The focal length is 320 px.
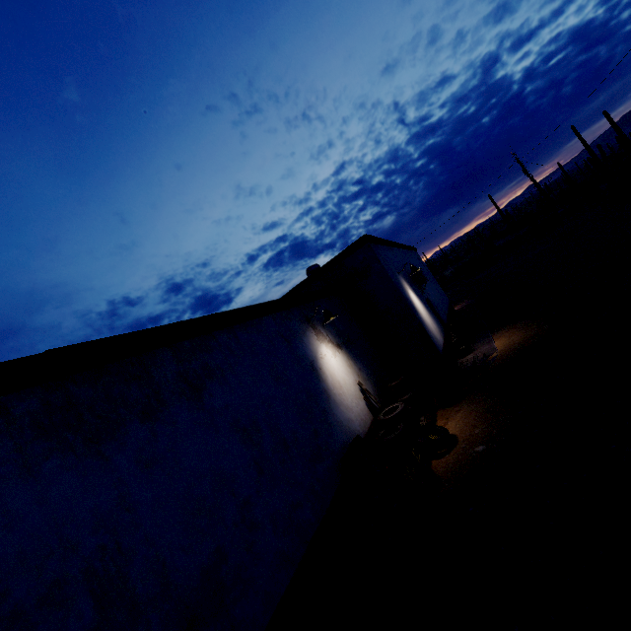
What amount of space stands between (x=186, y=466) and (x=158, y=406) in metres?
0.73

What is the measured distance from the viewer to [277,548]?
3.77m

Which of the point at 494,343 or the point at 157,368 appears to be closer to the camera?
the point at 157,368

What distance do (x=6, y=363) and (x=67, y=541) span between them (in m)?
1.52

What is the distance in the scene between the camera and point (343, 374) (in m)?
7.43

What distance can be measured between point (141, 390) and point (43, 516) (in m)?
1.30

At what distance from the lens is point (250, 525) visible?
366 cm

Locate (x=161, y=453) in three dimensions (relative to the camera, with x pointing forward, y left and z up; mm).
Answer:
(3312, 1620, -1444)

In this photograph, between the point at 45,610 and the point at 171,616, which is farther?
the point at 171,616

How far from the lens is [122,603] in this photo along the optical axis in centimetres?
249

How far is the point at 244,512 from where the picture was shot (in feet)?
12.1

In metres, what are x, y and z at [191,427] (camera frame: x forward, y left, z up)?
(3.73, 1.46, -1.32)

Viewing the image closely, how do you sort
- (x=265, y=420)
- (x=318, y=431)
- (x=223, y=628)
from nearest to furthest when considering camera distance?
(x=223, y=628), (x=265, y=420), (x=318, y=431)

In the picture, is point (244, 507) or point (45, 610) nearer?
point (45, 610)

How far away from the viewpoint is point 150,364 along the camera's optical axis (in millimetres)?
3744

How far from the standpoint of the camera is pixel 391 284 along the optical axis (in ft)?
31.2

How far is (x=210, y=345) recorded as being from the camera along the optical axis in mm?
4641

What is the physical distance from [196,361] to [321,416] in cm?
266

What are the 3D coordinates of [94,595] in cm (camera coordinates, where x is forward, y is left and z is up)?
(239, 168, -213)

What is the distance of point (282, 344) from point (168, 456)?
120 inches

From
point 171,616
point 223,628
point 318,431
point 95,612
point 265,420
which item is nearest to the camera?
point 95,612

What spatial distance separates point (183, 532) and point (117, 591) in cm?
65

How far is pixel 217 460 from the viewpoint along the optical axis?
3762 mm
